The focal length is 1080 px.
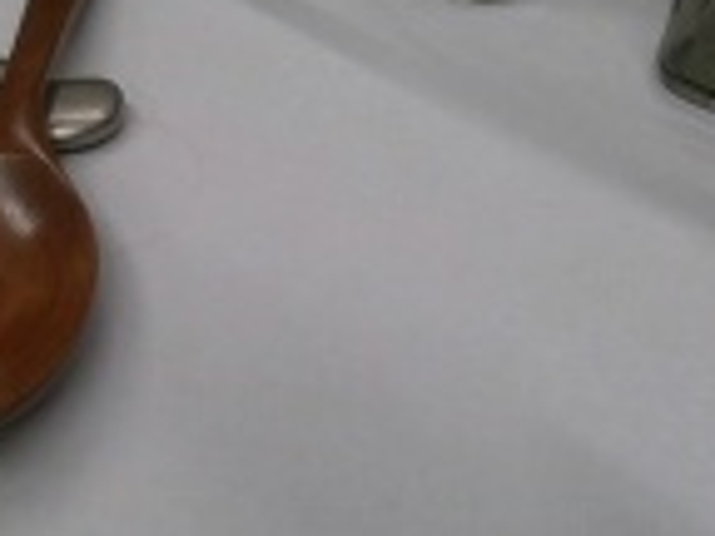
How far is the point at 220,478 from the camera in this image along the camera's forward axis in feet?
0.502

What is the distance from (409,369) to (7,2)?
132mm

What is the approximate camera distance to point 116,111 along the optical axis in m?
0.204

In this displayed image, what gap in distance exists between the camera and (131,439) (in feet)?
0.515

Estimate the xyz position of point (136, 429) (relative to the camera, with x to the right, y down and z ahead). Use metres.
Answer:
(-0.033, 0.024, 0.158)

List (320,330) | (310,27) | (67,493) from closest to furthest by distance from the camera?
(67,493)
(320,330)
(310,27)

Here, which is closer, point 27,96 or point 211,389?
point 211,389

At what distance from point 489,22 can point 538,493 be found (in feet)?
0.369

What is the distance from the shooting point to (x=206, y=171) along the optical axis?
0.654 feet

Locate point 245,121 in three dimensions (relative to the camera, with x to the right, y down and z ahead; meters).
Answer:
(-0.022, -0.028, 0.209)

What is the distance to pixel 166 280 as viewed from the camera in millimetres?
180

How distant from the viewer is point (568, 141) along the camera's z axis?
208 millimetres

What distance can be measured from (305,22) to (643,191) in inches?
3.06

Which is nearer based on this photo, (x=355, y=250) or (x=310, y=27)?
(x=355, y=250)

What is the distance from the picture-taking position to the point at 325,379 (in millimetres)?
167

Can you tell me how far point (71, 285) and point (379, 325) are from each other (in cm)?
4.9

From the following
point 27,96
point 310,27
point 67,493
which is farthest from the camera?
point 310,27

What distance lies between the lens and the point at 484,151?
0.673 ft

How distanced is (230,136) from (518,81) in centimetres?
5.7

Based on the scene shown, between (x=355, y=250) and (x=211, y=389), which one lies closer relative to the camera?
(x=211, y=389)

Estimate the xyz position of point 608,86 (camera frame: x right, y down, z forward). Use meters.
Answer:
(0.045, -0.034, 0.219)

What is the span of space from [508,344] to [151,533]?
63 millimetres

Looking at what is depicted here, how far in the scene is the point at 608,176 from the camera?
0.202 metres
